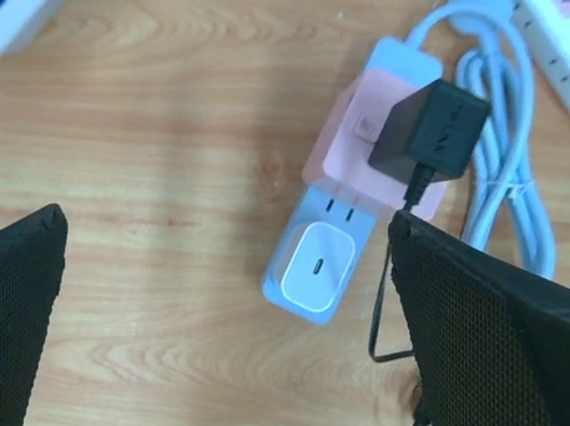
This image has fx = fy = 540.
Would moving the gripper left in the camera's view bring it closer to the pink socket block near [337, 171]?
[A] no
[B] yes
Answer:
[A]
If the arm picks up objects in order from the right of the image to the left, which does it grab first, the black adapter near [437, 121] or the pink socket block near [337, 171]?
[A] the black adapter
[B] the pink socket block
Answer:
[A]
